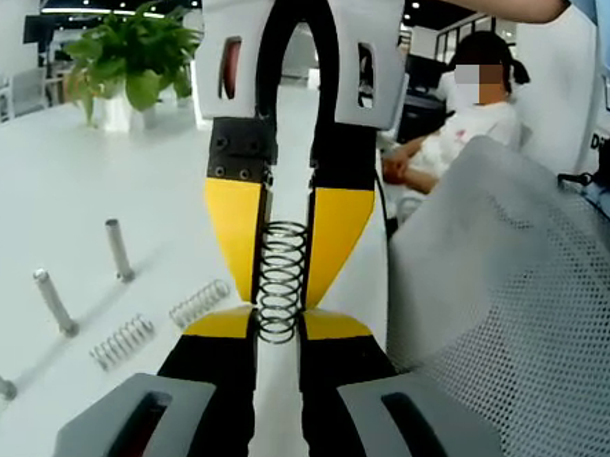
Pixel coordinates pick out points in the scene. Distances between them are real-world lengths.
A straight line from pixel <236, 21> to pixel <431, 50> would be 647 centimetres long.
Along the camera's viewing axis, pixel <233, 40> is 9 centimetres out.
The distance between the lens and pixel <342, 236> is 10 centimetres.
Between pixel <431, 50> and pixel <236, 21>, the greater distance from the camera belongs to pixel <431, 50>.
A string stretched from pixel <233, 40> to pixel <493, 132> would measure 90 centimetres.
Pixel <252, 248> has a depth from the camera of 10 centimetres.
Between pixel <388, 125> and pixel <493, 132>, the more distant from the lens is pixel <493, 132>.
